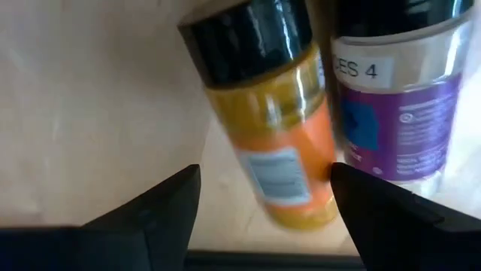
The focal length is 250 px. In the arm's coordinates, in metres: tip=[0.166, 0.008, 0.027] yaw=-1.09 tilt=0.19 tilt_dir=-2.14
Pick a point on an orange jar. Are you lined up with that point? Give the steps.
Orange jar: pixel (274, 128)
Spot straight below the gripper: (262, 176)
Gap right in the picture ≈ 0.001 m
Gap up in the picture ≈ 0.029 m
Picture right, in the arm's axes = (cos(yaw), sin(yaw)) = (cos(-1.09), sin(-1.09)) = (0.462, -0.887)
Picture up, in the arm's axes = (-sin(yaw), cos(yaw)) = (0.887, 0.462)
Move = gap right × picture right + gap up × picture up = 0.001 × (0.462, -0.887) + 0.029 × (0.887, 0.462) = (0.026, 0.013) m
Target = tip + move = (0.166, 0.008) + (0.026, 0.013) = (0.192, 0.021) m
Length of the move = √(0.026² + 0.013²) = 0.029 m
Lined up (within 0.02 m)? 0.029 ≥ 0.02, so no
